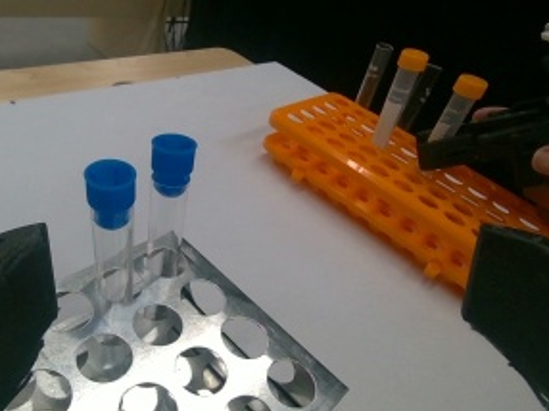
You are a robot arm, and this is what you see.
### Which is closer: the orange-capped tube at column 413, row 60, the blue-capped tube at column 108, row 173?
The blue-capped tube.

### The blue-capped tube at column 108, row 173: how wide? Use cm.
~1.3 centimeters.

